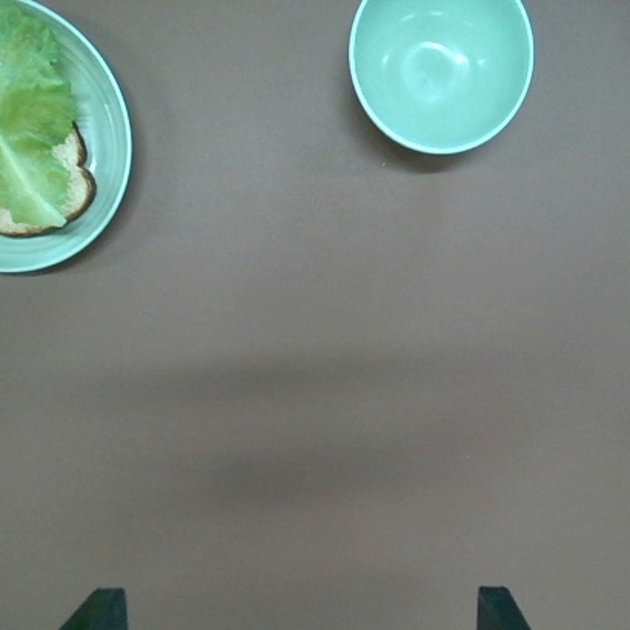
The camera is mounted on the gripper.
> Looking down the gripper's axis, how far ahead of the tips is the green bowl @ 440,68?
33 cm or so.
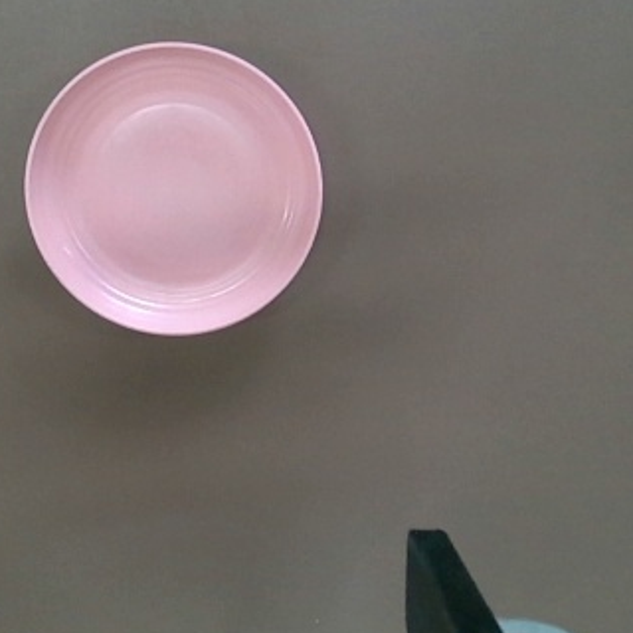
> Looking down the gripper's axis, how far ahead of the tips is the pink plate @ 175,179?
38 cm or so.
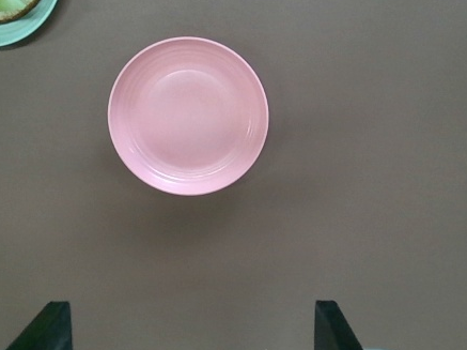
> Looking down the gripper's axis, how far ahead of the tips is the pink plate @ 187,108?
38 cm or so.
